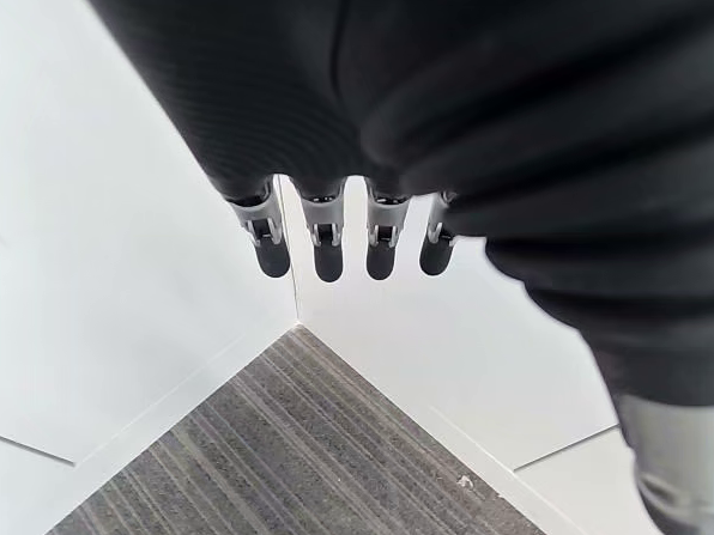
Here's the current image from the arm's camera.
The spot at pixel (346, 327) is how far from the spot at pixel (707, 193) in millimetres? Roughly 498 mm.
Can you tell if the spot at pixel (415, 400) is more than 800 mm away from the camera? True or false? False.
what is distance of the spot at pixel (659, 415) to the camera
(Unit: millimetres) Roughly 64 mm.
Compare the depth of the spot at pixel (707, 193) and the spot at pixel (210, 430); which is closer to the camera? The spot at pixel (707, 193).
Is the spot at pixel (346, 327) out past 700 mm from the camera? True or false? False.
How much distance lies between the spot at pixel (210, 430) and the spot at pixel (659, 415), point to point in millimetres? Roughly 583 mm.
